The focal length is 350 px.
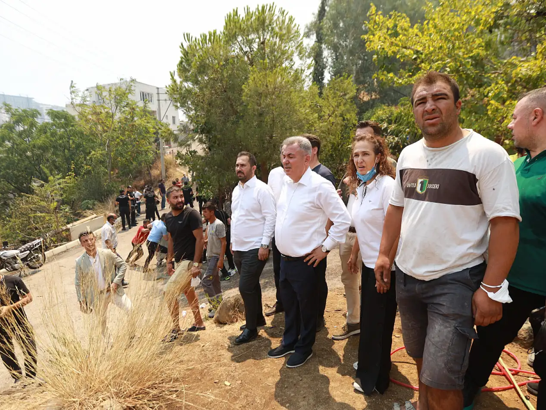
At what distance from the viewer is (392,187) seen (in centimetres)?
267

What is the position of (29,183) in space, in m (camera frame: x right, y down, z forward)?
(-17.52, -1.53, 25.57)

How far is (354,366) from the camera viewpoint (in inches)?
116

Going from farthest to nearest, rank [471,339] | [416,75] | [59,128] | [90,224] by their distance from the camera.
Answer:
[59,128], [90,224], [416,75], [471,339]

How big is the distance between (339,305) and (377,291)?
2.10 meters

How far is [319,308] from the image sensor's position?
12.4 ft

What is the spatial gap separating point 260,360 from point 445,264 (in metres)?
2.12

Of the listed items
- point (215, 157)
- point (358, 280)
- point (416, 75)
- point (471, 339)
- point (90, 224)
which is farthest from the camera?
point (90, 224)

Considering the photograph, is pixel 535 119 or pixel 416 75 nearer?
pixel 535 119

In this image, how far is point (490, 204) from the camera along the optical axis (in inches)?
64.0

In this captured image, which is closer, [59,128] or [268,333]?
[268,333]

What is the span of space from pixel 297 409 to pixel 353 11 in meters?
27.0

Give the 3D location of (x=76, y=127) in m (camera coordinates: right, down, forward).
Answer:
(-14.17, -5.55, 25.65)

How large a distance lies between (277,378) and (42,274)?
10.0 m

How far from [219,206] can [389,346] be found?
912cm

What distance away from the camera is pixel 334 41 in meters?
25.1

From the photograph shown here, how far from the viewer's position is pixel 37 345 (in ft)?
9.85

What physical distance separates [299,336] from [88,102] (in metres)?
28.1

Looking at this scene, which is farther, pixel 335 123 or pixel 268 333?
pixel 335 123

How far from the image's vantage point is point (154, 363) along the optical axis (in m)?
2.81

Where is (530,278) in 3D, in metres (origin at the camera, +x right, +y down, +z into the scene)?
(1.38, 0.39, 1.89)

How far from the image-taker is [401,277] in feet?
6.46

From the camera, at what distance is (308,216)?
9.96ft
